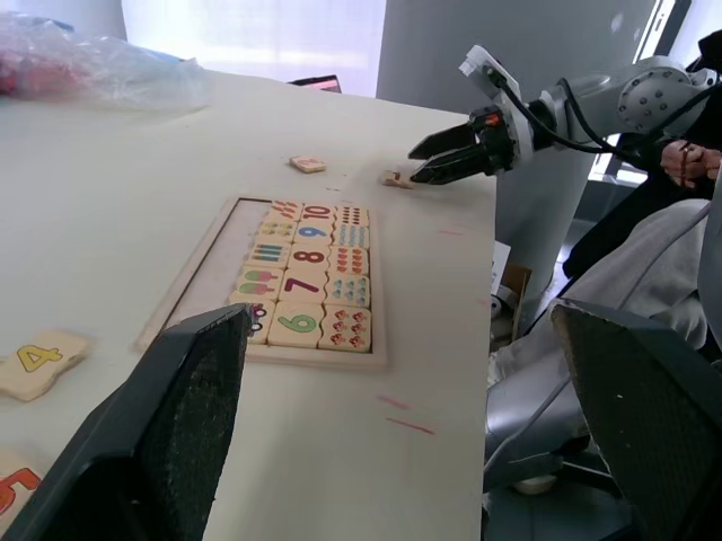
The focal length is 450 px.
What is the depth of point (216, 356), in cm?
8.0
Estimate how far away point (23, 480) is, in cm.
15.5
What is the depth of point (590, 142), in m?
0.422
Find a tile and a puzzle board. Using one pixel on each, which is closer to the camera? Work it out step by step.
Tile: pixel (297, 320), depth ≈ 25.0 cm
Puzzle board: pixel (299, 259), depth ≈ 30.6 cm
Depths: 25.0 < 30.6
Closer: tile
